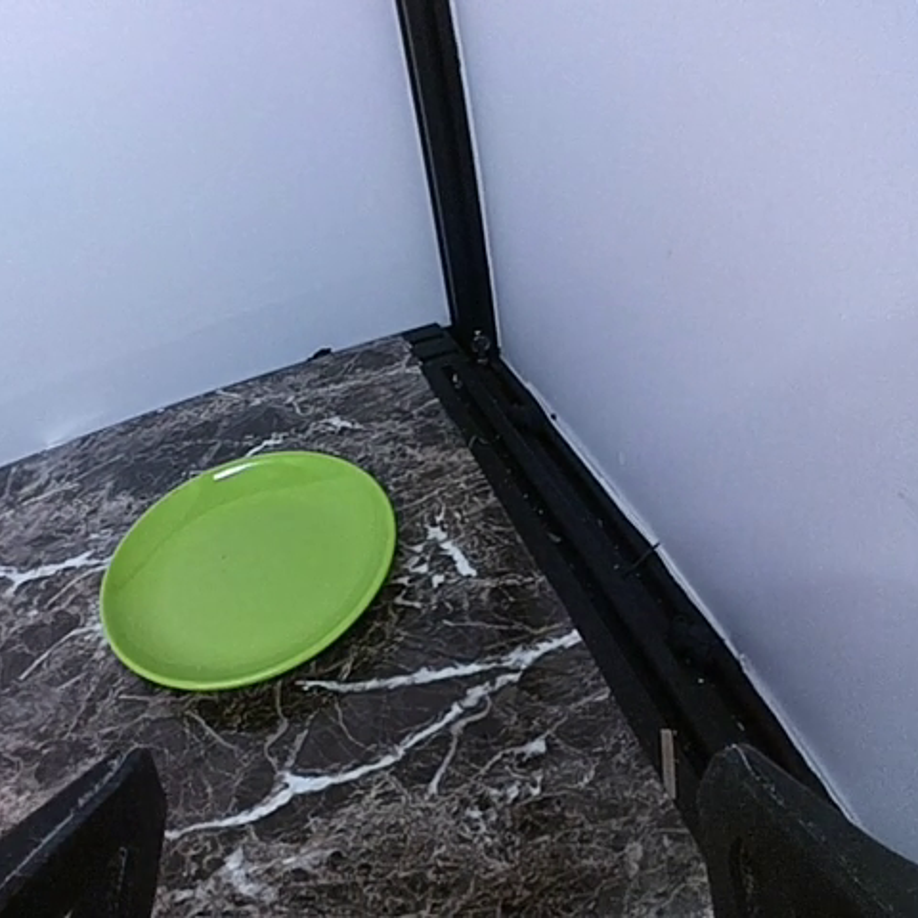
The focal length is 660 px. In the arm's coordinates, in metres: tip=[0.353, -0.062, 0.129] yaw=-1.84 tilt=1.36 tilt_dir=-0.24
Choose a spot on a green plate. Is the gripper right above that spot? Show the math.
Green plate: at (251, 567)
Where the gripper would land: below the image
Offset right in the image: about -0.106 m
Offset up in the image: about 0.169 m
Image right, in the arm's axes = (cos(yaw), sin(yaw)) = (cos(-1.84), sin(-1.84)) = (-0.266, -0.964)
Image up, in the arm's axes = (-sin(yaw), cos(yaw)) = (0.964, -0.266)
Move = offset right * image right + offset up * image up = -0.106 * (-0.266, -0.964) + 0.169 * (0.964, -0.266) = (0.191, 0.057) m
Goal = tip + move = (0.353, -0.062) + (0.191, 0.057) = (0.544, -0.005) m
Distance to move = sqrt(0.191^2 + 0.057^2) = 0.199 m
Lined up (within 0.02 m)? 0.199 >= 0.02, so no
